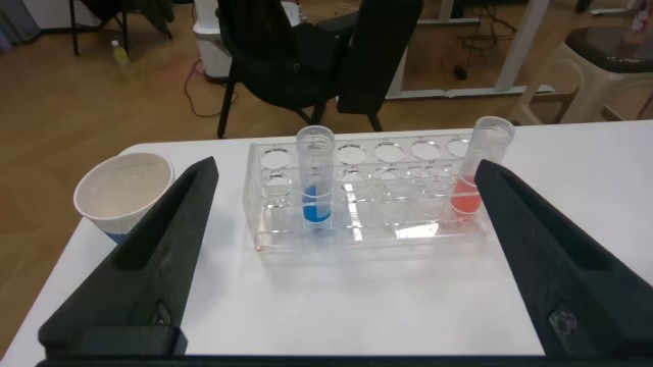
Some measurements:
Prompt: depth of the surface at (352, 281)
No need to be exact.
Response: 12in

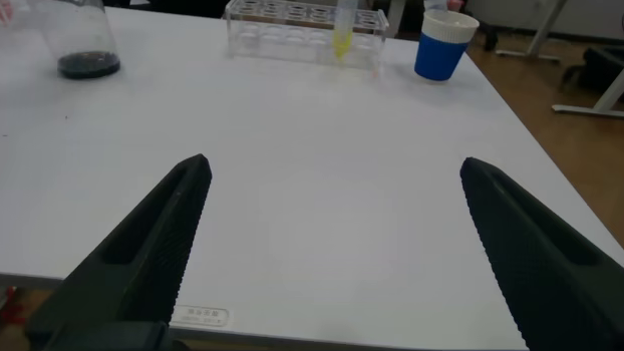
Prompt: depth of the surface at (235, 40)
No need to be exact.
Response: 20in

